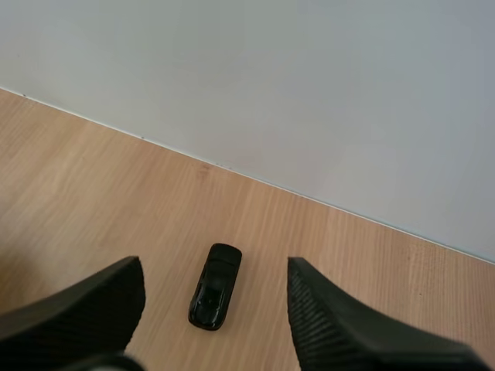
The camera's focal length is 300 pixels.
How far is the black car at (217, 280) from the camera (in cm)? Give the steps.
Real span ~ 6.5 cm
Edges: (201, 328), (229, 246)
Span in the image = sqrt((229 - 201)**2 + (328 - 246)**2) = 87 px
Distance = focal length * real span / span in the image = 300 * 6.5 / 87 = 22.4 cm
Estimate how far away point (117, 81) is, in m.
0.251
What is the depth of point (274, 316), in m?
0.239
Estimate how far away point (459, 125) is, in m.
0.182
